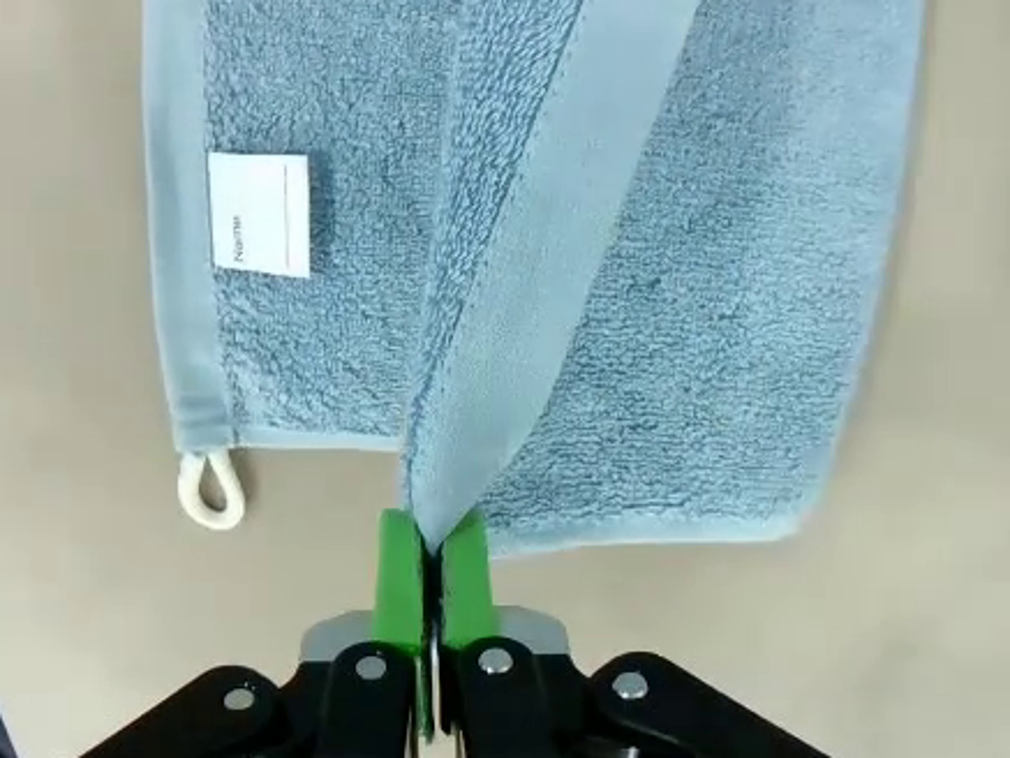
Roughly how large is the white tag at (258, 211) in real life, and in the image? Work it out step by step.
True size ≈ 3.1 cm
Endpoints: (258, 155), (258, 271)
Apparent size = 271 − 155 = 116 px
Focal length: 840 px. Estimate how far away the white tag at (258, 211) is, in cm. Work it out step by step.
Distance = focal length × true size ÷ apparent size = 840 × 3.1 ÷ 116 = 22.4 cm
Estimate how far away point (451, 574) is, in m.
0.130
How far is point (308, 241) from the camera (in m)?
0.217
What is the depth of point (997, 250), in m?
0.192
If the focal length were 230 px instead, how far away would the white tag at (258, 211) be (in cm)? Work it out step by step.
Distance = focal length × true size ÷ apparent size = 230 × 3.1 ÷ 116 = 6.1 cm
